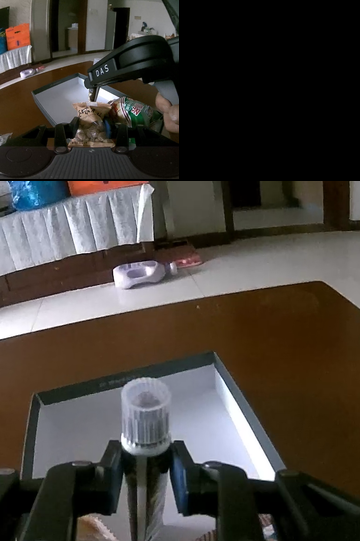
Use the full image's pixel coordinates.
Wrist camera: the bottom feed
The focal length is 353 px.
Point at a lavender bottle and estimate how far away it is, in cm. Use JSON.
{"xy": [140, 275], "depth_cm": 181.8}
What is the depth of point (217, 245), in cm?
230.7
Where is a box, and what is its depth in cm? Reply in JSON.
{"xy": [247, 428], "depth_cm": 26.9}
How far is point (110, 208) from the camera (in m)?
1.72
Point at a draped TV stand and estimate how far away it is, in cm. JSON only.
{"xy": [42, 240], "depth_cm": 178.7}
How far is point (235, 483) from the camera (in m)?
0.08
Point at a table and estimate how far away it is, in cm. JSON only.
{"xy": [345, 352], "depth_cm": 36.0}
